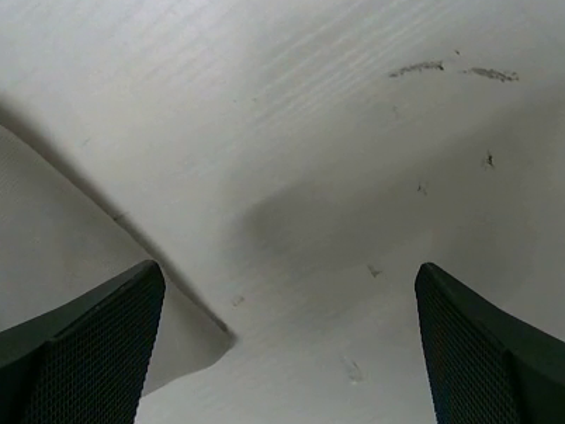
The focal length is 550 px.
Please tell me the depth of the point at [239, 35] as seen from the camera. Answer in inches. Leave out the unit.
6.2
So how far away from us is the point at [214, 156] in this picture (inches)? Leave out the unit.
6.9
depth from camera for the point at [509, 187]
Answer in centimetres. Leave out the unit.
16.6
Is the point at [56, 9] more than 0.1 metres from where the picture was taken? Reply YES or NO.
YES.
